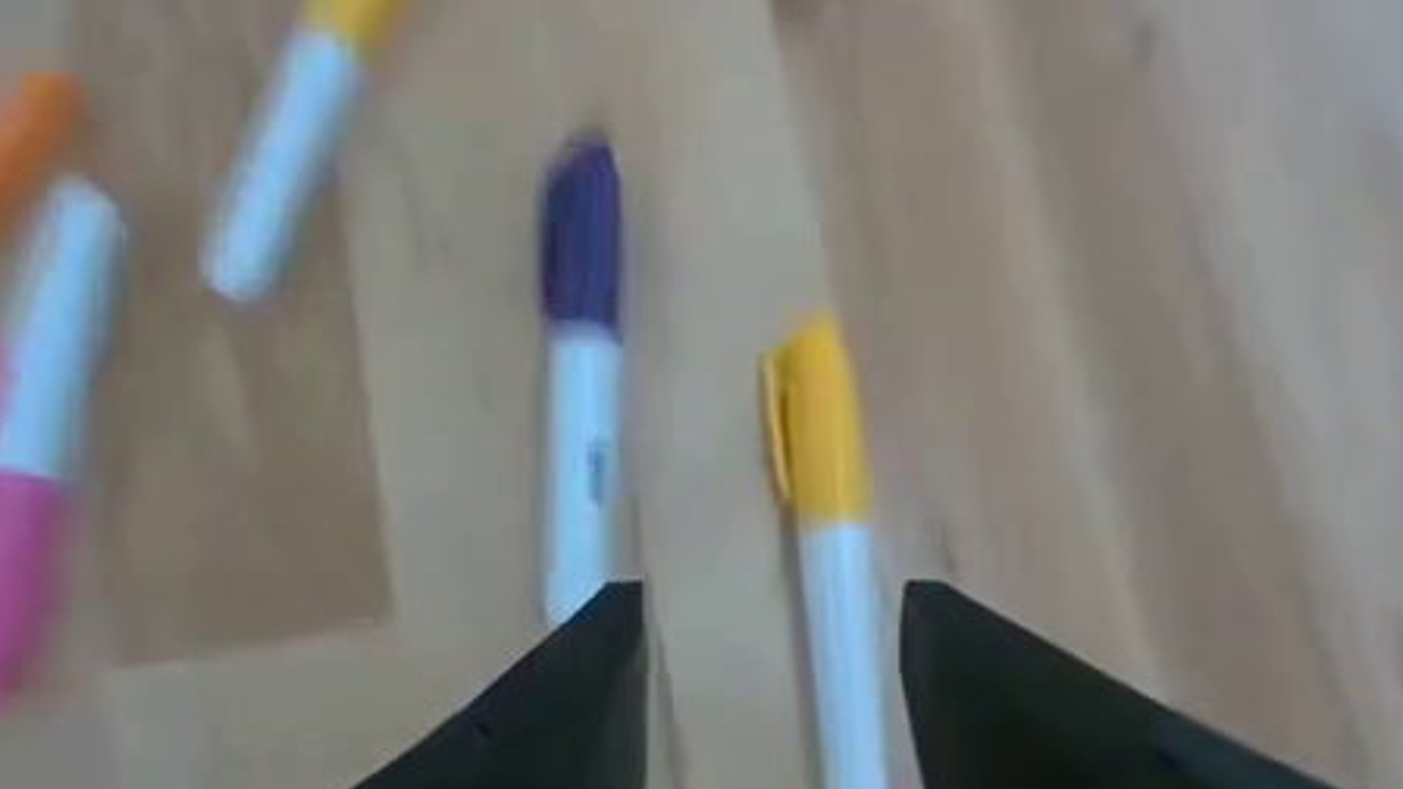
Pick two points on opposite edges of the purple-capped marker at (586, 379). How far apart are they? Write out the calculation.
True span ≈ 1.4 cm
Endpoints: (544, 380), (625, 379)
Span in the image = √((625 - 544)² + (380 - 379)²) = 81 px
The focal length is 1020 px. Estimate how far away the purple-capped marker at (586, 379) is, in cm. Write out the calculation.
Distance from the camera = focal length · true span / span in the image = 1020 · 1.4 / 81 = 17.6 cm
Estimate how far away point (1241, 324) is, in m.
0.199
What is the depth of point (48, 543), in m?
0.164
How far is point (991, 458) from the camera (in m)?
0.188
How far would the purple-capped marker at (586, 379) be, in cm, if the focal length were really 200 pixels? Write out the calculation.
Distance from the camera = focal length · true span / span in the image = 200 · 1.4 / 81 = 3.5 cm
